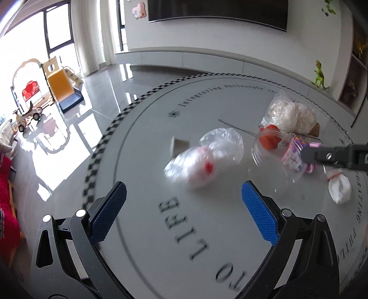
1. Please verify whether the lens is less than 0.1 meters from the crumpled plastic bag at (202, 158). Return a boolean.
False
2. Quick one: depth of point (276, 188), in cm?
Approximately 17.0 centimeters.
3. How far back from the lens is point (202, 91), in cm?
Approximately 37.3 centimeters.
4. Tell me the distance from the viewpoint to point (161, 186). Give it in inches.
Approximately 7.1 inches.
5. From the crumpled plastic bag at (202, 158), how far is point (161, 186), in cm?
Approximately 6.8 centimeters.
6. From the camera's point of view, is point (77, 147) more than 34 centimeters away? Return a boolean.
True
